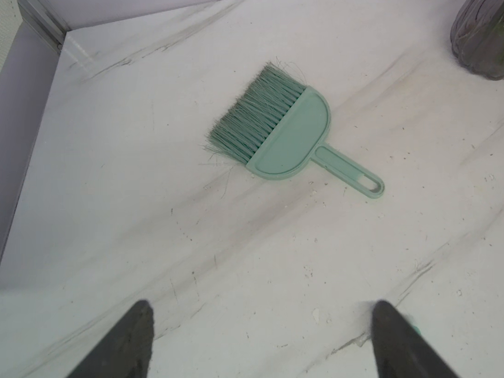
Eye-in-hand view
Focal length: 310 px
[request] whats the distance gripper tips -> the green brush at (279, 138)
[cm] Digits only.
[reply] 26.5
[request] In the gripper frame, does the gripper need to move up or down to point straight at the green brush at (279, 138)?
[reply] down
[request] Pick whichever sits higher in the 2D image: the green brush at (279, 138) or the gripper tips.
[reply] the green brush at (279, 138)
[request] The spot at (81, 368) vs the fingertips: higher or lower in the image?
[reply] lower
